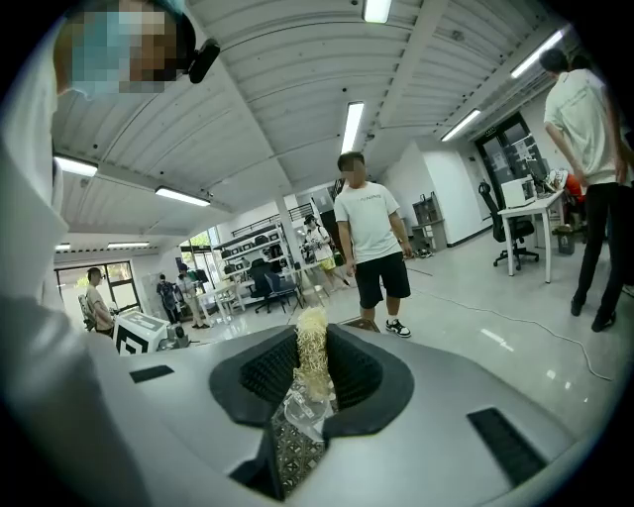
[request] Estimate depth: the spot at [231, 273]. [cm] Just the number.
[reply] 365.9
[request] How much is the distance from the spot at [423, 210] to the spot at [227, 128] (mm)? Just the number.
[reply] 4458
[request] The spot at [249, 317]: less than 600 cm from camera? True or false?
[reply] true
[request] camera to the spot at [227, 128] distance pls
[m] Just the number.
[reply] 1.520
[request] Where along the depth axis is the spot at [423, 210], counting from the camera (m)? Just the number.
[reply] 3.345
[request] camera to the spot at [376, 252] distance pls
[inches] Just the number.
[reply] 42.6
